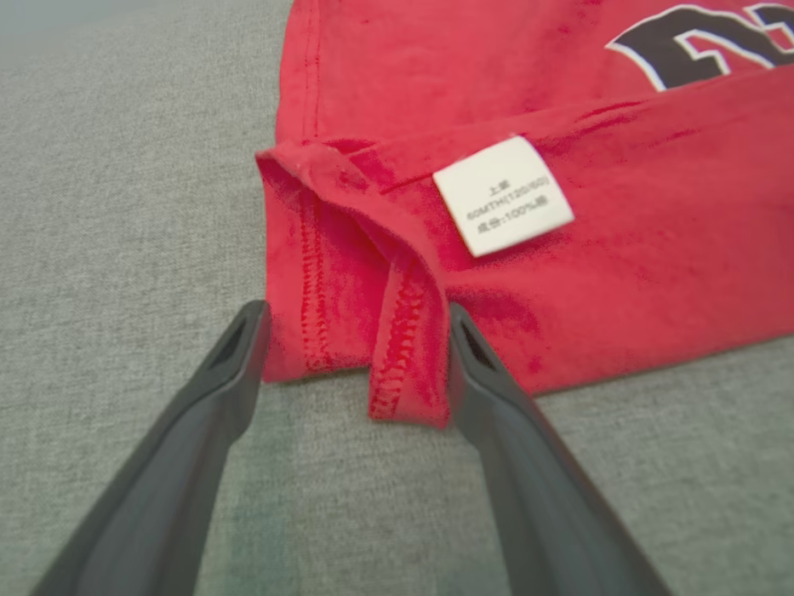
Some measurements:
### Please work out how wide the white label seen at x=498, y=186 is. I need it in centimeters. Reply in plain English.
The width across the white label seen at x=498, y=186 works out to 2.6 cm.

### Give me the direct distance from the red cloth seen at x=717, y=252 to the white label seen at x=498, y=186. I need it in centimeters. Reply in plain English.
The red cloth seen at x=717, y=252 and the white label seen at x=498, y=186 are 5.8 cm apart.

